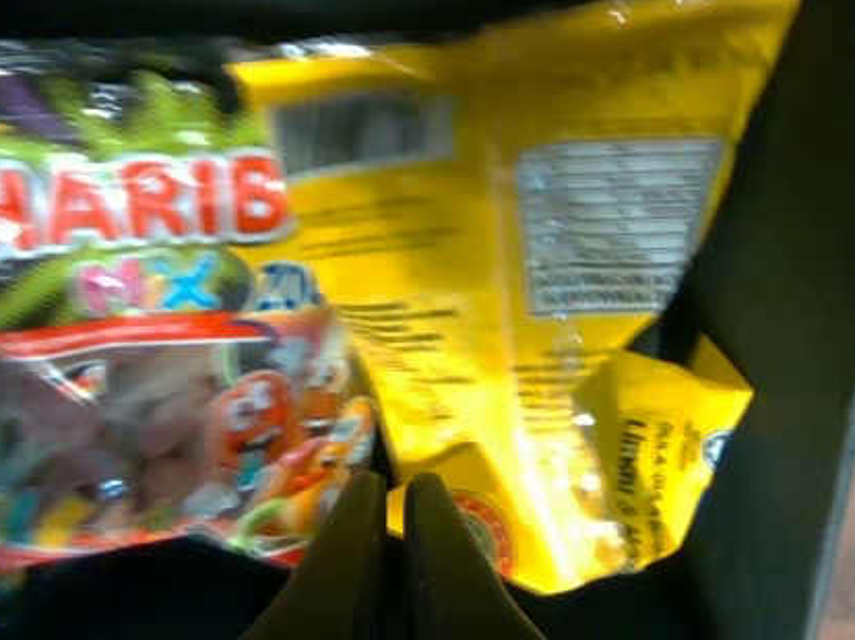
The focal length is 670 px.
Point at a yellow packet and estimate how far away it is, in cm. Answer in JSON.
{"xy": [507, 157], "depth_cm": 12.5}
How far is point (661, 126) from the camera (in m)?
0.122
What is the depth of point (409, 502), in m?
0.081
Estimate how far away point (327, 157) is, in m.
0.126
